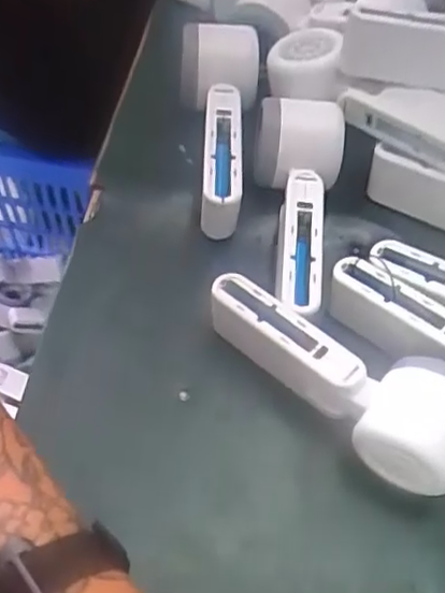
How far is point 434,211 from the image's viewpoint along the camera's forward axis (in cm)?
46.1

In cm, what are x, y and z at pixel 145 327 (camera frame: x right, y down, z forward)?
(-4.7, 1.9, 42.8)

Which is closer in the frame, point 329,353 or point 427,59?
point 329,353

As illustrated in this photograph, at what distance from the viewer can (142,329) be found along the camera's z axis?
42.8cm

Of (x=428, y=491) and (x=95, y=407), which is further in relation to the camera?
(x=95, y=407)

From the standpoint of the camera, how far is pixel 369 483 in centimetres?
37.9

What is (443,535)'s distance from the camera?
1.187 feet

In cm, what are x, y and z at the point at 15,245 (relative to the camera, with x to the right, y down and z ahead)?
(-30.4, -7.4, 102.1)

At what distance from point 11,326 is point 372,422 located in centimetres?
72.5

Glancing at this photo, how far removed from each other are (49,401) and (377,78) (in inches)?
11.32

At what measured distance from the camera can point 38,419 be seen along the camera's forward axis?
413 millimetres

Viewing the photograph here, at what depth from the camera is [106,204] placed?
0.480 metres

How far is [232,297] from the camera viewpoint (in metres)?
0.398

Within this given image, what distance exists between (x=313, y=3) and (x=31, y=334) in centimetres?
63.5

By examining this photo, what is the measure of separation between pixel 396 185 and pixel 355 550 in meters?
0.236

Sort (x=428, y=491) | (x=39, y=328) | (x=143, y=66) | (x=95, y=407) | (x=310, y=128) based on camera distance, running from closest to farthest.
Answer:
(x=428, y=491), (x=95, y=407), (x=310, y=128), (x=143, y=66), (x=39, y=328)

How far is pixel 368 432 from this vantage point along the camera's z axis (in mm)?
362

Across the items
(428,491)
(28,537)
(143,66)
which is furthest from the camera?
(143,66)

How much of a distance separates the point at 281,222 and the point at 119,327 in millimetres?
127

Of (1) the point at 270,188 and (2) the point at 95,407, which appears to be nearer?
(2) the point at 95,407

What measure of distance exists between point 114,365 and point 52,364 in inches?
1.70

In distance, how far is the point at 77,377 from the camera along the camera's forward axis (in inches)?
16.75

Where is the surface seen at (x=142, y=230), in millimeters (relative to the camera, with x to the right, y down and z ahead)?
(-52, -42, 453)
